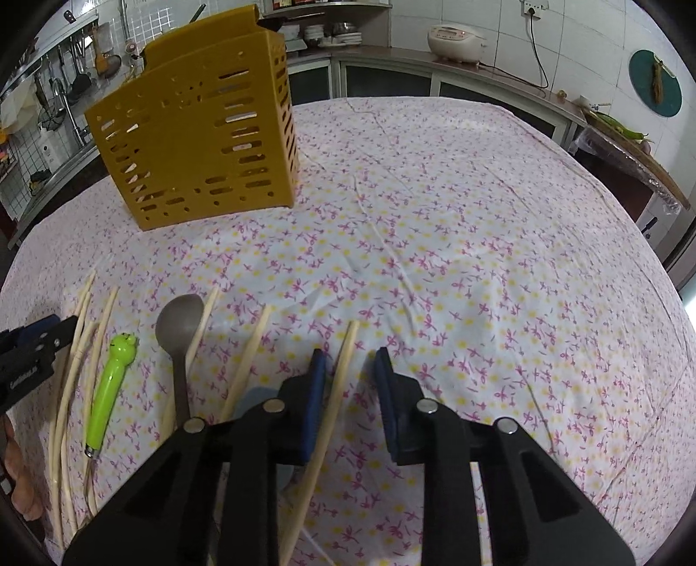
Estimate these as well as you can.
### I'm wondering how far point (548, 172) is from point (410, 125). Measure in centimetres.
Around 18.2 centimetres, point to point.

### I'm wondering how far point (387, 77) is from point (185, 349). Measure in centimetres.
Around 123.5 centimetres, point to point.

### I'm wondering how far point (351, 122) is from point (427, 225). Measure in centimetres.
Around 19.3 centimetres, point to point.

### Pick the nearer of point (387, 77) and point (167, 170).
Point (167, 170), I think.

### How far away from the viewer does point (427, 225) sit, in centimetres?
Close to 17.7 centimetres.

